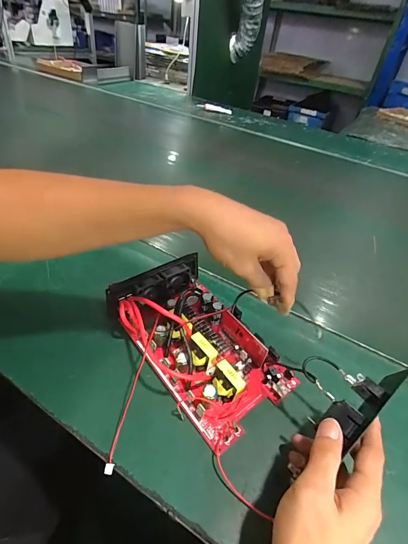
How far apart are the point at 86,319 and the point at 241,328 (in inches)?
8.04

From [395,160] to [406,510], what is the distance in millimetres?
1124

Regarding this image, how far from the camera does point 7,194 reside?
10.46 inches

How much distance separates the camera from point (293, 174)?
41.75 inches

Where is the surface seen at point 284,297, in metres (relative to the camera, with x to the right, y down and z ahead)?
(0.083, 0.026, 0.316)

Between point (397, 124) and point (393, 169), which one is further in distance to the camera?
point (397, 124)

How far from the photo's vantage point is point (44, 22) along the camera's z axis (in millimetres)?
2102

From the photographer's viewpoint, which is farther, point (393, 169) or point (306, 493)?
point (393, 169)

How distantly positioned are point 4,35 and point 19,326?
91.80 inches

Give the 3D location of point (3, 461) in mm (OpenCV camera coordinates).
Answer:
(-289, 273, 444)

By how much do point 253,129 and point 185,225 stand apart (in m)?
1.13

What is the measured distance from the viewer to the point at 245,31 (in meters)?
1.51

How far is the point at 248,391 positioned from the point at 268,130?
1.18 meters

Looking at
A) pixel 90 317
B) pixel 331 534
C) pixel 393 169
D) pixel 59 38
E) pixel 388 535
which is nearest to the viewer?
pixel 331 534

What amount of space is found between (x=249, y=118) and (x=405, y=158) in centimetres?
61.0

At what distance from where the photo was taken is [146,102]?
1.43 meters

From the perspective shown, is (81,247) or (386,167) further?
(386,167)

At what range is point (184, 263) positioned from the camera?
1.380ft

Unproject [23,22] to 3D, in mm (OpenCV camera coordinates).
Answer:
(-1238, -1712, 2122)

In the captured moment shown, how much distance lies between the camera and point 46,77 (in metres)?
1.59

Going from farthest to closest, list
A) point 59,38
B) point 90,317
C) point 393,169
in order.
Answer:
point 59,38 > point 393,169 > point 90,317

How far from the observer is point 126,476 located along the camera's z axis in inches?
11.05

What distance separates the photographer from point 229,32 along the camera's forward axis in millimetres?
1589
